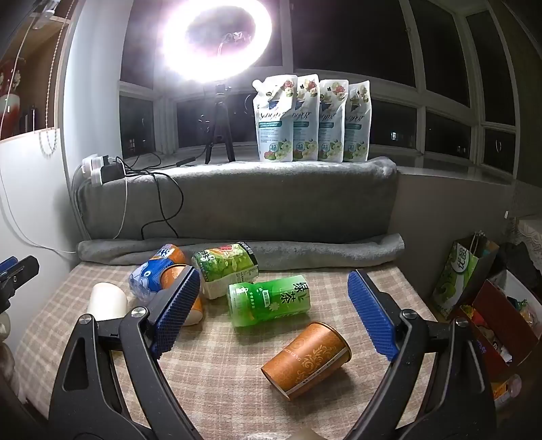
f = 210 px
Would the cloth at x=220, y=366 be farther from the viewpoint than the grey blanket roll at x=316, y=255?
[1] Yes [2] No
2
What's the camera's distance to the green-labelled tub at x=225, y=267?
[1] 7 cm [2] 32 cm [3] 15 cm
2
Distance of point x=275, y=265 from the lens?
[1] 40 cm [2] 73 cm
1
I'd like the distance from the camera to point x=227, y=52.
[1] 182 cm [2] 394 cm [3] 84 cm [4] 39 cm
4
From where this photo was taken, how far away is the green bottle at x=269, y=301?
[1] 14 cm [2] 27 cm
2
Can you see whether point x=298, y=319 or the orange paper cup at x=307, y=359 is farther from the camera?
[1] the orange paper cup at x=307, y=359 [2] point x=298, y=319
2
